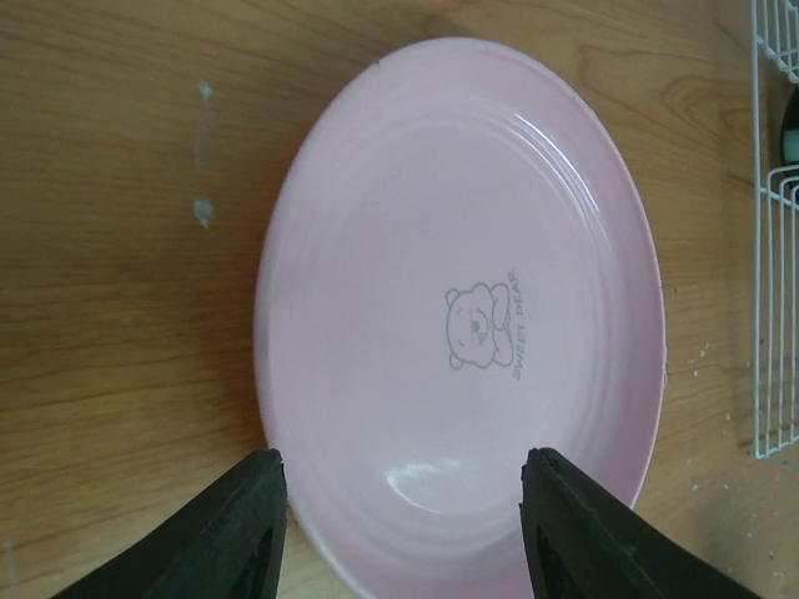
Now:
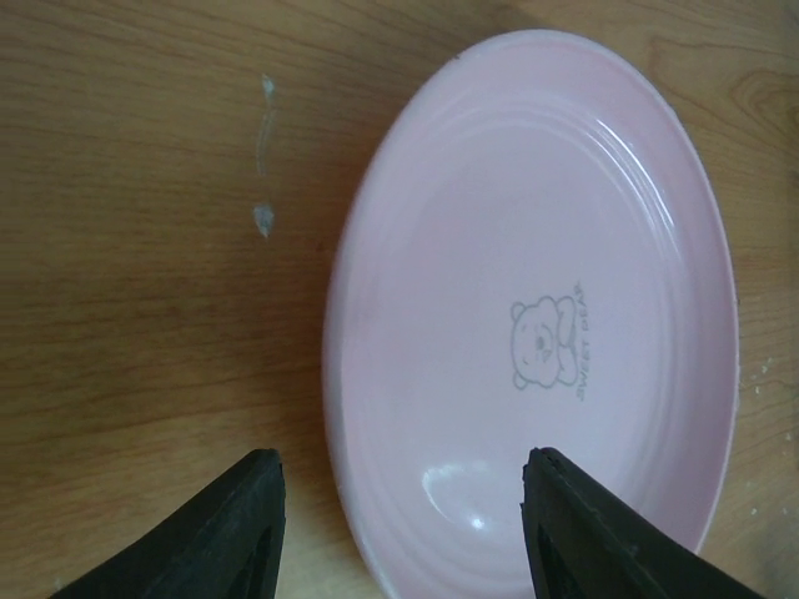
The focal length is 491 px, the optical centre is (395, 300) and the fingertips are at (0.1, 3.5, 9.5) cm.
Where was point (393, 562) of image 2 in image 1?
[350, 547]
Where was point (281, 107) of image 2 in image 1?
[219, 110]
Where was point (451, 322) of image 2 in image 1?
[386, 307]
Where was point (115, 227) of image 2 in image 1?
[60, 218]
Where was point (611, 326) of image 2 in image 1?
[545, 311]
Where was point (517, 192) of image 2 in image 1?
[449, 187]
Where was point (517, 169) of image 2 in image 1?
[449, 165]
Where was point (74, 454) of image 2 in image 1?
[22, 426]
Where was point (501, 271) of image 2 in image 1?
[434, 259]
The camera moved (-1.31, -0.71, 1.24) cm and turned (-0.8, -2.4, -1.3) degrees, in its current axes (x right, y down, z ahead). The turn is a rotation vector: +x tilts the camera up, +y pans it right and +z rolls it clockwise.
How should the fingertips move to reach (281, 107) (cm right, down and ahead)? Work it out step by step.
Match in image 1: (219, 110)
Lens distortion: small
With the camera's turn undone = (219, 110) rotated by (0.8, 2.4, 1.3) degrees = (245, 101)
Parallax in x = 245 - 281 = -36 px
Pixels from centre = 245 - 395 = -150 px
Depth = (focal length · move right - pixels from centre · move ahead) / parallax = (491 · (-1.31) - (-150) · 1.24) / (-36) = (-643.21 - (-186)) / (-36) = -457.21 / (-36) = 12.7 cm
Right of the camera = (x - centre x) · depth / focal length = (281 - 395) · 12.7 / 491 = -2.9 cm
Down from the camera = (y - centre y) · depth / focal length = (107 - 300) · 12.7 / 491 = -5.0 cm
From the fingertips = (right, down, depth) - fingertips = (-2.9, -5.0, 12.7) - (0.1, 3.5, 9.5) = (-3.0, -8.5, 3.2) cm
If I closed now, would that point be between the fingertips? no
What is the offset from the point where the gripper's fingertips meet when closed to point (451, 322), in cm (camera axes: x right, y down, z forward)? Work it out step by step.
Match in image 1: (386, 307)
Lens distortion: small
With the camera's turn undone = (386, 307) rotated by (0.8, 2.4, 1.3) degrees = (406, 300)
Parallax in x = 406 - 451 = -45 px
Pixels from centre = 406 - 395 = 11 px
Depth = (focal length · move right - pixels from centre · move ahead) / parallax = (491 · (-1.31) - 11 · 1.24) / (-45) = (-643.21 - 13.64) / (-45) = -656.85 / (-45) = 14.6 cm
Right of the camera = (x - centre x) · depth / focal length = (451 - 395) · 14.6 / 491 = 1.7 cm
Down from the camera = (y - centre y) · depth / focal length = (322 - 300) · 14.6 / 491 = 0.7 cm
From the fingertips = (right, down, depth) - fingertips = (1.7, 0.7, 14.6) - (0.1, 3.5, 9.5) = (1.6, -2.8, 5.1) cm
If I closed now, would that point be between the fingertips? no
